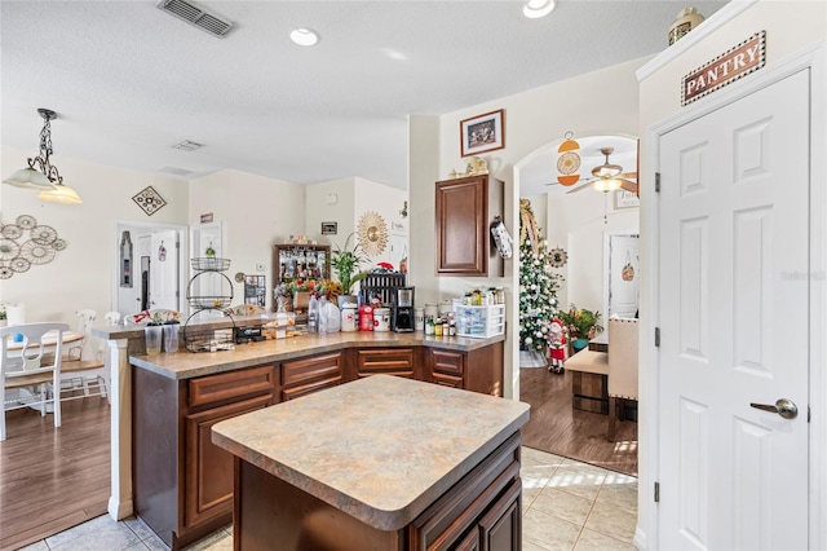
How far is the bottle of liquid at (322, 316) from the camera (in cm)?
323.0
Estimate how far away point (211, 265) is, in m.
2.65
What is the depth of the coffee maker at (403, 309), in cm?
333.0
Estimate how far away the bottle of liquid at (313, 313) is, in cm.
329.1
